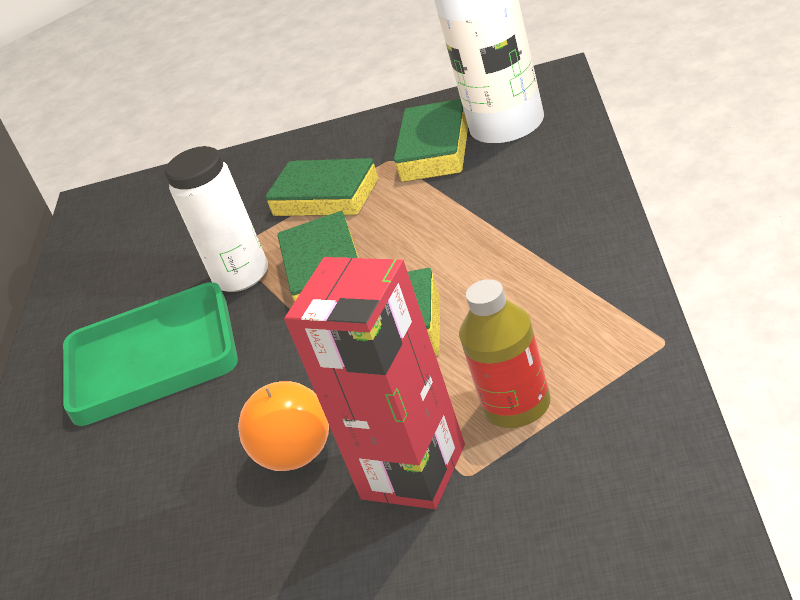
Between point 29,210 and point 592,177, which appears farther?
point 29,210

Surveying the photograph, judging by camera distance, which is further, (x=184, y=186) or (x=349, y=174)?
(x=349, y=174)

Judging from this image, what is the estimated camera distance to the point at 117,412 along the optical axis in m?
1.186

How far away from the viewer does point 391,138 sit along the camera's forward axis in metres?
1.455

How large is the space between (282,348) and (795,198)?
1.272m

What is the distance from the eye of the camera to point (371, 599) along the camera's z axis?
36.57 inches

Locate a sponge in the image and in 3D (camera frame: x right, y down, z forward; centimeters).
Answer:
(322,187), at (-8.6, -12.5, 135.4)

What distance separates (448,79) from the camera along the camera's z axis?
9.268ft

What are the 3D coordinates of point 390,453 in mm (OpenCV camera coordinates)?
(-7, 120, 953)

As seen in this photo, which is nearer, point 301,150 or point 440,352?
point 440,352

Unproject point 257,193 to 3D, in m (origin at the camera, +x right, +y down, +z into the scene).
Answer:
(-0.168, -0.125, 1.439)

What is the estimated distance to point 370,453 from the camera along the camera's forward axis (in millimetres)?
963

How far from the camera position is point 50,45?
3644mm

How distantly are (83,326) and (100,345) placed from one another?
54mm

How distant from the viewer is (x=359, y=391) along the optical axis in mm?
915

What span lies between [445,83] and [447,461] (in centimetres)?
192.4

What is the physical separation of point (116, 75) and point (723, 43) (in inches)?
64.55

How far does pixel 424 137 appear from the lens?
4.502ft
